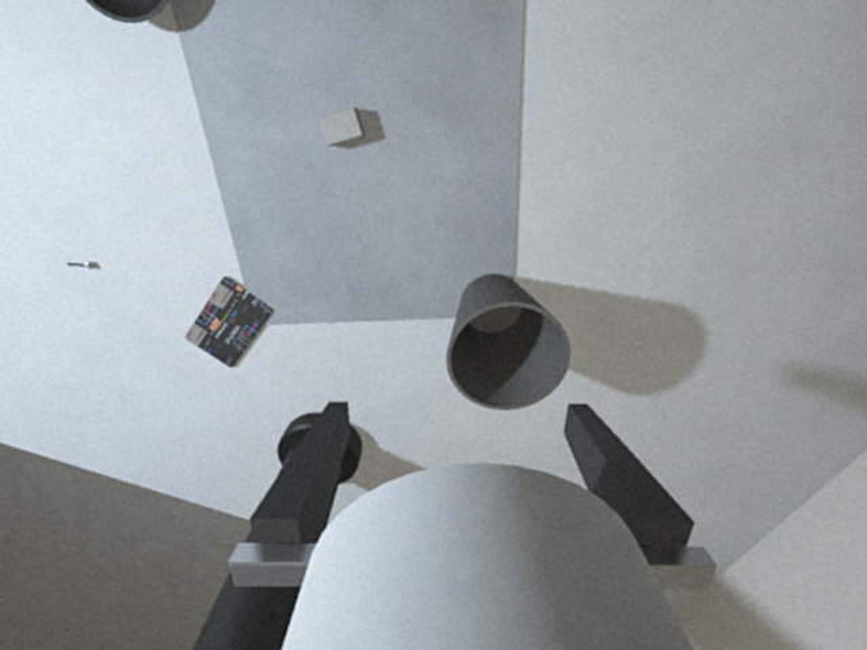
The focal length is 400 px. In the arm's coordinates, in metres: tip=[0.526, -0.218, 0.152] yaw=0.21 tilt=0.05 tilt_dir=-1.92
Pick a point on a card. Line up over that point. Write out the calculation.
Card: pixel (229, 322)
Where the gripper would land: (451, 263)
Gap right in the image ≈ -0.215 m
Gap up in the image ≈ -0.064 m
Image right, in the arm's axes = (cos(yaw), sin(yaw)) = (cos(0.21), sin(0.21)) = (0.978, 0.208)
Image up, in the arm's axes = (-sin(yaw), cos(yaw)) = (-0.208, 0.978)
Move = gap right × image right + gap up × image up = -0.215 × (0.978, 0.208) + (-0.064) × (-0.208, 0.978) = (-0.197, -0.107) m
Target = tip + move = (0.526, -0.218) + (-0.197, -0.107) = (0.329, -0.325) m
Length of the move = √((-0.197)² + (-0.107)²) = 0.224 m
Lined up already (within 0.02 m)? 0.224 ≥ 0.02, so no
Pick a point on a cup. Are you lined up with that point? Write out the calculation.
Cup: pixel (505, 345)
Where the gripper would land: (451, 263)
Gap right in the image ≈ 0.051 m
Gap up in the image ≈ -0.067 m
Image right, in the arm's axes = (cos(yaw), sin(yaw)) = (cos(0.21), sin(0.21)) = (0.978, 0.208)
Image up, in the arm's axes = (-sin(yaw), cos(yaw)) = (-0.208, 0.978)
Move = gap right × image right + gap up × image up = 0.051 × (0.978, 0.208) + (-0.067) × (-0.208, 0.978) = (0.064, -0.055) m
Target = tip + move = (0.526, -0.218) + (0.064, -0.055) = (0.590, -0.273) m
Length of the move = √(0.064² + (-0.055)²) = 0.084 m
Lined up (within 0.02 m)? 0.084 ≥ 0.02, so no
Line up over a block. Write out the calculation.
Block: pixel (342, 126)
Where the gripper would land: (451, 263)
Gap right in the image ≈ -0.086 m
Gap up in the image ≈ 0.109 m
Image right, in the arm's axes = (cos(yaw), sin(yaw)) = (cos(0.21), sin(0.21)) = (0.978, 0.208)
Image up, in the arm's axes = (-sin(yaw), cos(yaw)) = (-0.208, 0.978)
Move = gap right × image right + gap up × image up = -0.086 × (0.978, 0.208) + 0.109 × (-0.208, 0.978) = (-0.107, 0.089) m
Target = tip + move = (0.526, -0.218) + (-0.107, 0.089) = (0.419, -0.129) m
Length of the move = √((-0.107)² + 0.089²) = 0.139 m
Lined up already (within 0.02 m)? 0.139 ≥ 0.02, so no
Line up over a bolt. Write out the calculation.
Bolt: pixel (80, 264)
Where the gripper would land: (451, 263)
Gap right in the image ≈ -0.341 m
Gap up in the image ≈ -0.007 m
Image right, in the arm's axes = (cos(yaw), sin(yaw)) = (cos(0.21), sin(0.21)) = (0.978, 0.208)
Image up, in the arm's axes = (-sin(yaw), cos(yaw)) = (-0.208, 0.978)
Move = gap right × image right + gap up × image up = -0.341 × (0.978, 0.208) + (-0.007) × (-0.208, 0.978) = (-0.332, -0.078) m
Target = tip + move = (0.526, -0.218) + (-0.332, -0.078) = (0.194, -0.296) m
Length of the move = √((-0.332)² + (-0.078)²) = 0.341 m
Lined up already (within 0.02 m)? 0.341 ≥ 0.02, so no
